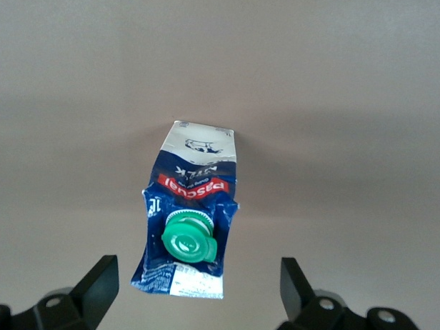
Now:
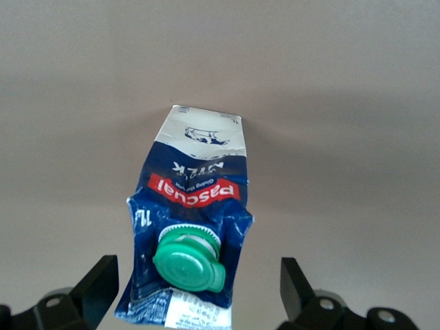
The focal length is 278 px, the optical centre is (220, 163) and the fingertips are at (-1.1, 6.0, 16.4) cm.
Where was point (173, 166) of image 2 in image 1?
[176, 169]
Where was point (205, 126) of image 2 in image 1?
[202, 138]
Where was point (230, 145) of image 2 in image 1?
[223, 153]
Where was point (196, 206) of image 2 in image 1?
[195, 198]
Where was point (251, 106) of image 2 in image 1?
[243, 122]
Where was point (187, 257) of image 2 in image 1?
[187, 235]
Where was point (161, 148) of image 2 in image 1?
[166, 155]
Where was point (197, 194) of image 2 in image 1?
[195, 190]
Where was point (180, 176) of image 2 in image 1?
[181, 177]
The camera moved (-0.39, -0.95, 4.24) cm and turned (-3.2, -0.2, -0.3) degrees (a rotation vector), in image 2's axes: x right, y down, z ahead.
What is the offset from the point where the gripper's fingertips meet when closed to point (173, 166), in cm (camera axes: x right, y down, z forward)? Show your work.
Match in image 1: (176, 169)
Lens distortion: small
With the camera's turn undone = (176, 169) rotated by (3.2, 0.2, 0.3) degrees = (177, 153)
Disparity in y = 153 - 166 = -13 px
Pixels from centre = 153 - 163 = -10 px
Depth = (focal length × move down - pixels from centre × move ahead) / disparity = (278 × (-0.95) - (-10) × 4.24) / (-13) = (-264.1 - (-42.4)) / (-13) = -221.7 / (-13) = 17.1 cm
Right of the camera = (x - centre x) × depth / focal length = (173 - 220) × 17.1 / 278 = -2.9 cm
Down from the camera = (y - centre y) × depth / focal length = (166 - 163) × 17.1 / 278 = 0.2 cm
From the fingertips = (right, down, depth) - fingertips = (-2.9, 0.2, 17.1) - (-1.1, 6.0, 16.4) = (-1.8, -5.8, 0.7) cm
Between the fingers? no
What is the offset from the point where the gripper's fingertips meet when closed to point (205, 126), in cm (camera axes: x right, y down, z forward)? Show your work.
Match in image 1: (202, 138)
Lens distortion: small
With the camera's turn undone = (202, 138) rotated by (3.2, 0.2, 0.3) degrees = (203, 122)
Disparity in y = 122 - 126 = -4 px, too small to triangulate
Depth ≈ 25.4 cm
Right of the camera = (x - centre x) × depth / focal length = (205 - 220) × 25.4 / 278 = -1.4 cm
Down from the camera = (y - centre y) × depth / focal length = (126 - 163) × 25.4 / 278 = -3.4 cm
From the fingertips = (right, down, depth) - fingertips = (-1.4, -3.4, 25.4) - (-1.1, 6.0, 16.4) = (-0.3, -9.4, 9.0) cm
Between the fingers? no
